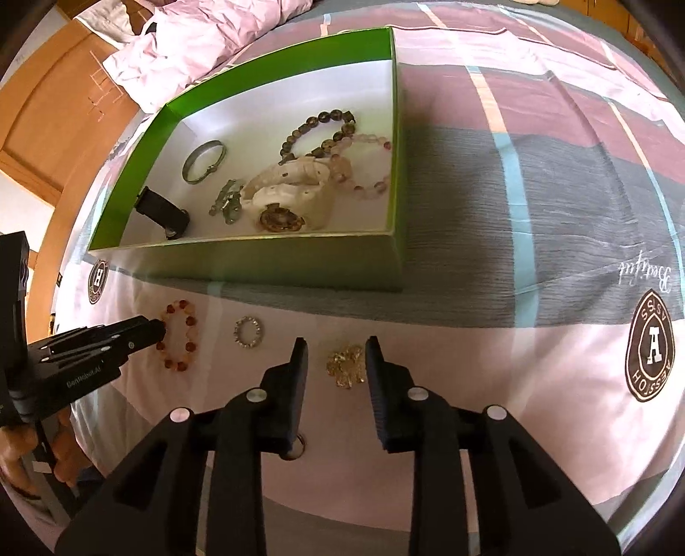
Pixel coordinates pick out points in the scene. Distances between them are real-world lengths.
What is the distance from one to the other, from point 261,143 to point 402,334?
0.221 metres

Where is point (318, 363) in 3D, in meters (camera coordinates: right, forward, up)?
(-0.012, 0.152, -0.051)

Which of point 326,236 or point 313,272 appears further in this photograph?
point 313,272

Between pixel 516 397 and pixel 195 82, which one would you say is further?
pixel 195 82

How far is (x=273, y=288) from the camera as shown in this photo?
6.94 inches

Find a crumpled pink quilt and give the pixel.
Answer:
(192, 34)

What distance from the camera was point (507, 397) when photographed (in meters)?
0.113

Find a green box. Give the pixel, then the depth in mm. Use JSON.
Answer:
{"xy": [256, 261], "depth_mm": 127}

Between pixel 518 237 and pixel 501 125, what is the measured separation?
0.109m

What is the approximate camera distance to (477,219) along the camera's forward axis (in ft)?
0.491

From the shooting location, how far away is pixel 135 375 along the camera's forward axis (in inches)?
7.75

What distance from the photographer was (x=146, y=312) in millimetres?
214

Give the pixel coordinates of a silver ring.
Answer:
(247, 332)

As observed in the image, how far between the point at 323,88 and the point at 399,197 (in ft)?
0.653

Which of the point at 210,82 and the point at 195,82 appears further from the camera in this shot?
the point at 195,82

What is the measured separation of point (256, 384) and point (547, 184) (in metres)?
0.251

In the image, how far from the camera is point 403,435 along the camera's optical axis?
2.55 inches

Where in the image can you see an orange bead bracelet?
(180, 337)

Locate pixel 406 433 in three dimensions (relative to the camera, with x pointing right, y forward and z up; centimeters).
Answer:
(2.0, 6.5, -4.5)

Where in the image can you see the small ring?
(298, 448)

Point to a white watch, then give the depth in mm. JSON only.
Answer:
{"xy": [291, 197], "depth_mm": 148}

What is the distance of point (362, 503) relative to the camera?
0.376 ft

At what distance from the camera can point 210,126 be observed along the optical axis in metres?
0.270
